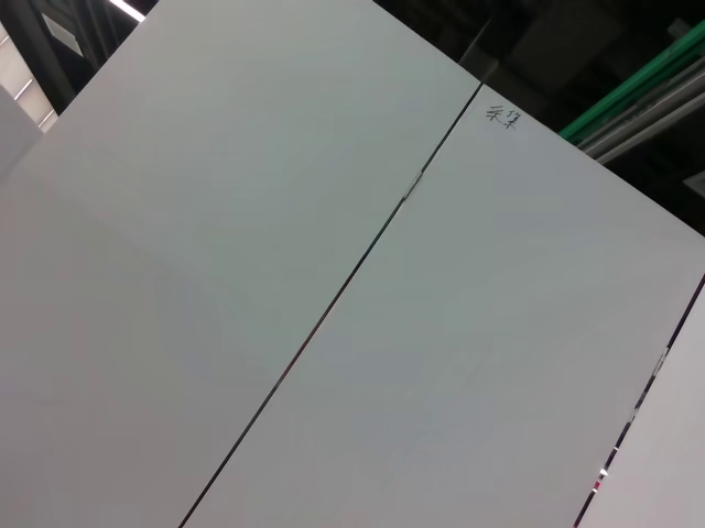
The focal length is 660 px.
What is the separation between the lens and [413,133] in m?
0.834

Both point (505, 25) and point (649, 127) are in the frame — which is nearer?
point (649, 127)

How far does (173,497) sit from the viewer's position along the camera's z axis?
0.734 meters

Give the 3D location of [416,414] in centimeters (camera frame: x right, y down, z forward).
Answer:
(6.7, 17.4, 78.2)

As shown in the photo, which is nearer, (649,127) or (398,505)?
(398,505)

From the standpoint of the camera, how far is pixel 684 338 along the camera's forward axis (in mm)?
825

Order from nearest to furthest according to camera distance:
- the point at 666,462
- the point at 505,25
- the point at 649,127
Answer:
the point at 666,462
the point at 649,127
the point at 505,25

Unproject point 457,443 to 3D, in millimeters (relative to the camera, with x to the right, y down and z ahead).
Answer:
(114, 209, 783)

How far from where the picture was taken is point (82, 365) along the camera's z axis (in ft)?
2.431

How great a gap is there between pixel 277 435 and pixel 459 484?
0.719 feet

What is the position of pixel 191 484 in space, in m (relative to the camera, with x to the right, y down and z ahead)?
(-0.185, 0.241, 0.738)

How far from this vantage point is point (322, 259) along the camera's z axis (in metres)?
0.795

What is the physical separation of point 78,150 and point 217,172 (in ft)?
0.517

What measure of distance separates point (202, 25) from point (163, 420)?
0.471 m

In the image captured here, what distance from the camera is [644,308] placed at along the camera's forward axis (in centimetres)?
83.8

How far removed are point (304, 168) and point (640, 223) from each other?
0.431 m

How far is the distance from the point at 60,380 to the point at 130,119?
0.308m

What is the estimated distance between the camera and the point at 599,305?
2.729 ft

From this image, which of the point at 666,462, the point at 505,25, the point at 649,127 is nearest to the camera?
the point at 666,462

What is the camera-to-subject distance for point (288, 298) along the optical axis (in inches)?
30.81

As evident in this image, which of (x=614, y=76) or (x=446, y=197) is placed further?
(x=614, y=76)

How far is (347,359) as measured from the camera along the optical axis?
0.782 metres

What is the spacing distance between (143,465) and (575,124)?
82.57 inches
